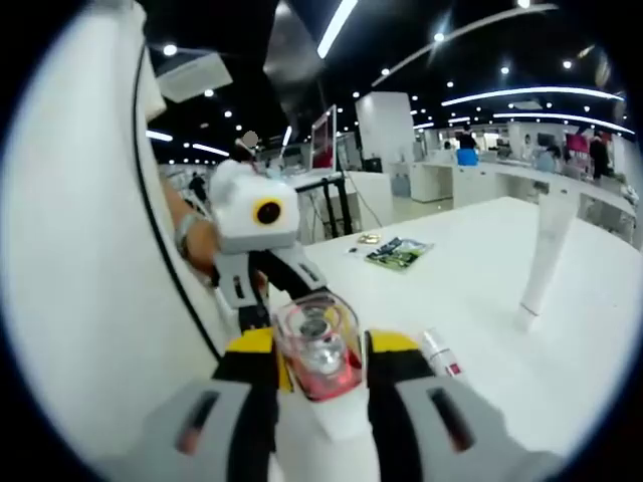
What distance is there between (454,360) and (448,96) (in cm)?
631.3

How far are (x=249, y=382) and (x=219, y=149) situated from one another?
5909 mm

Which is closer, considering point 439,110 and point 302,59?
point 302,59

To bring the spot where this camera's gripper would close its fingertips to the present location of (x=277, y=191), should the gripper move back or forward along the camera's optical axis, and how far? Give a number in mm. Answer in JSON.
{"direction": "forward", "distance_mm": 45}

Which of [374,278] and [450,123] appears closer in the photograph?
[374,278]

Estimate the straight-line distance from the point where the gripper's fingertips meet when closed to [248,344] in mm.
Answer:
61

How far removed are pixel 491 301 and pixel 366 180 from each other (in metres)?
1.942

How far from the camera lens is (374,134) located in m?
4.328

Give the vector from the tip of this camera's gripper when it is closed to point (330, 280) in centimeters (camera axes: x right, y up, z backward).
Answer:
(0.3, -3.1, -30.4)

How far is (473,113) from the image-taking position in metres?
4.144

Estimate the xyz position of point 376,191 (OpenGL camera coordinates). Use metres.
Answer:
(0.552, 0.499, -2.100)

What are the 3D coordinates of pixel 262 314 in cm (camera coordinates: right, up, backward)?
(-4.6, -5.7, -14.8)

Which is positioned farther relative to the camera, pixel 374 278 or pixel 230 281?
pixel 374 278

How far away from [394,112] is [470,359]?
5.166 m

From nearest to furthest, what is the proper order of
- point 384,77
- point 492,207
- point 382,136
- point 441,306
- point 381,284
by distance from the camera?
1. point 441,306
2. point 381,284
3. point 492,207
4. point 384,77
5. point 382,136

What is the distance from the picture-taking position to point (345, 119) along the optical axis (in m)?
5.087

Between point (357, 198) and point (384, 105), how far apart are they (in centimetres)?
341.2

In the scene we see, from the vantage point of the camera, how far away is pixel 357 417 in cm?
15.8

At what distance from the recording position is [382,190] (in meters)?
2.105

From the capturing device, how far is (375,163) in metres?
4.509

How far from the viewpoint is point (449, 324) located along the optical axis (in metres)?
0.245

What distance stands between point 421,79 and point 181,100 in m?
4.773

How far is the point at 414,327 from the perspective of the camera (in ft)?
0.863

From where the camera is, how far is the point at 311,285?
184mm

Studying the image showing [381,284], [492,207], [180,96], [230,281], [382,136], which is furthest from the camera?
[382,136]

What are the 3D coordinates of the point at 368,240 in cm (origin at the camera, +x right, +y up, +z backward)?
(12.8, -0.3, -58.9)

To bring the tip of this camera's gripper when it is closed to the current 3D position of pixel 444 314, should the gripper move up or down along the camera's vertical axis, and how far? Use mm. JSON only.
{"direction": "down", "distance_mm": 59}
